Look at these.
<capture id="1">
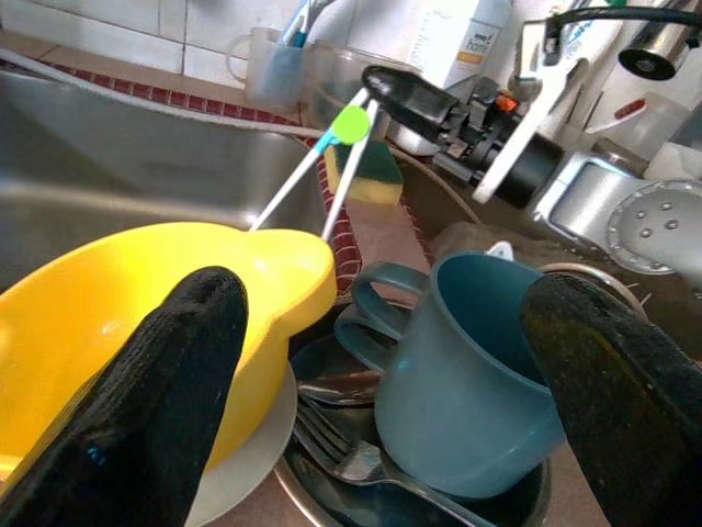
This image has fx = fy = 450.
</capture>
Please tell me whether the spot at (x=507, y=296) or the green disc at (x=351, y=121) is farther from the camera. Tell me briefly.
The green disc at (x=351, y=121) is further.
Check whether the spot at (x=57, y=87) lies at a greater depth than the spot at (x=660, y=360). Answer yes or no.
Yes
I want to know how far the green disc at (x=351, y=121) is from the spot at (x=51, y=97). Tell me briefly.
Around 34.1 cm, point to point.
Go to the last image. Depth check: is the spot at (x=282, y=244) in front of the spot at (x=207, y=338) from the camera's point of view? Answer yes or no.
No
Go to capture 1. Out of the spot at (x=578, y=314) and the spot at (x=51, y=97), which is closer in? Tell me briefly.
The spot at (x=578, y=314), by the look of it.
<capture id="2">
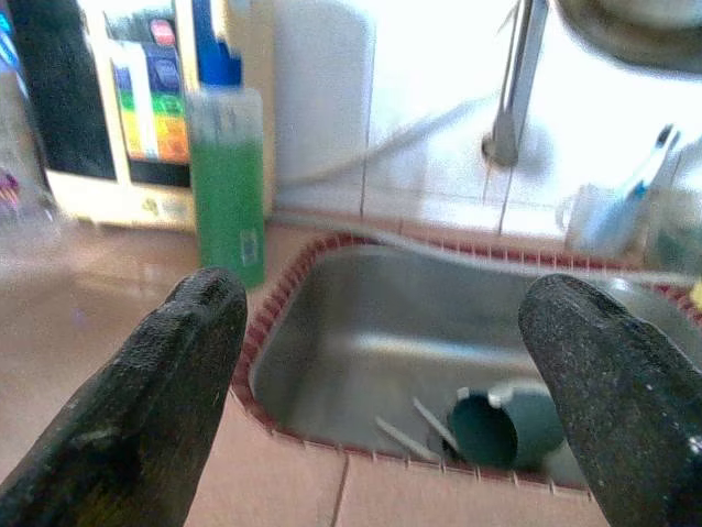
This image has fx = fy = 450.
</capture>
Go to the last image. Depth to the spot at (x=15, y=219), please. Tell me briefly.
Roughly 43.8 cm.
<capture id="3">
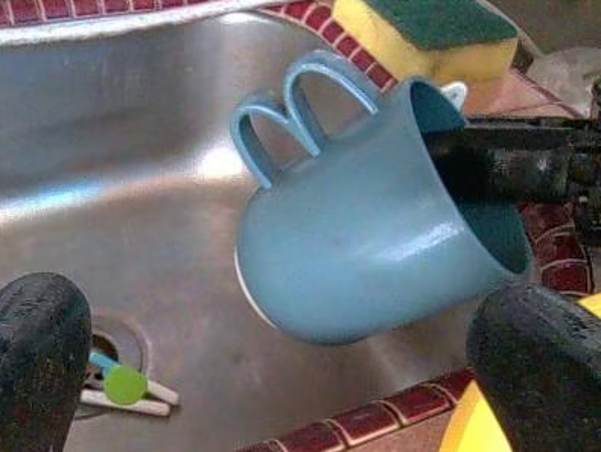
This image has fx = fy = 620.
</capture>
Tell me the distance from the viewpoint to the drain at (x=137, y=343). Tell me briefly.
It's roughly 37.9 cm from the lens.
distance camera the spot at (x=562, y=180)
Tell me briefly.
Estimated at 23.3 cm.
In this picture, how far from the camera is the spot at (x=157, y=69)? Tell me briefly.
It's roughly 41.3 cm from the lens.
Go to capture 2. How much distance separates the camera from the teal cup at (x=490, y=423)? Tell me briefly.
The teal cup at (x=490, y=423) sits about 40.8 cm away.
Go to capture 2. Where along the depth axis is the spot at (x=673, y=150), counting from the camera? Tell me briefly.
The spot at (x=673, y=150) sits about 44.3 cm away.
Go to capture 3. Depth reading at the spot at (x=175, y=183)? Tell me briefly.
About 46.8 cm from the camera.
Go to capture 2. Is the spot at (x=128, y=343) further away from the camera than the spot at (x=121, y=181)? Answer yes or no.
No
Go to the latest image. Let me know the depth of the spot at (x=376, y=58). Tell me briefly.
36.4 cm from the camera.
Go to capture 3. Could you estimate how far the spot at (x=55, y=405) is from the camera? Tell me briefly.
Around 8.3 cm.
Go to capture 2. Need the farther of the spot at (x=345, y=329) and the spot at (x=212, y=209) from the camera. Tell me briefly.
Probably the spot at (x=345, y=329).
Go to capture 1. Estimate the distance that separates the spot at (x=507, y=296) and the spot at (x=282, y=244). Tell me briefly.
Estimated: 11.4 cm.
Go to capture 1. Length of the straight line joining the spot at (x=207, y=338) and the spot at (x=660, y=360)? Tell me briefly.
It's about 7.3 cm.
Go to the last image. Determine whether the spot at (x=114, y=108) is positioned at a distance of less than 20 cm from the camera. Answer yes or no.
No
